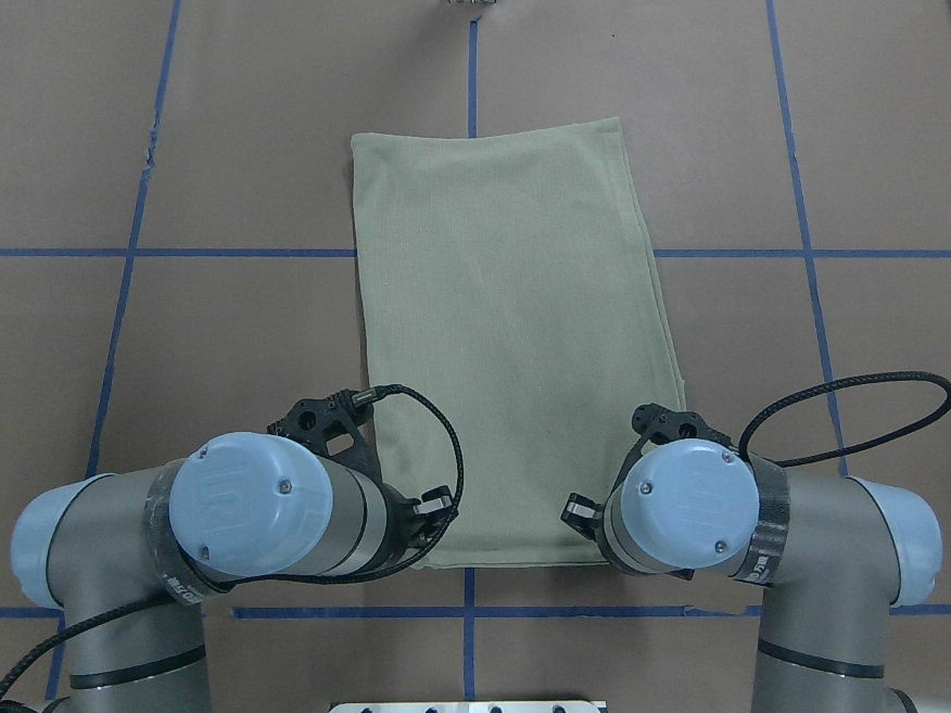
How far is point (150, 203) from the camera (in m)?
0.922
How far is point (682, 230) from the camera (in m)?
0.906
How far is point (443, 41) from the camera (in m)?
1.014
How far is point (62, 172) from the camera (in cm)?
93.3
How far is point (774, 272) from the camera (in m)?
0.896
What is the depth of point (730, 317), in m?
0.874
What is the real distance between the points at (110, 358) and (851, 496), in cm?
75.5
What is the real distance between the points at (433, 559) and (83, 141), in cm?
67.3
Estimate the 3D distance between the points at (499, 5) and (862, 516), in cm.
82.3
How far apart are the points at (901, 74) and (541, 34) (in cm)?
47.4
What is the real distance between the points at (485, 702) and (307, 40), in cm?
83.7
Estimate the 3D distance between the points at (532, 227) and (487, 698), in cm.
51.1
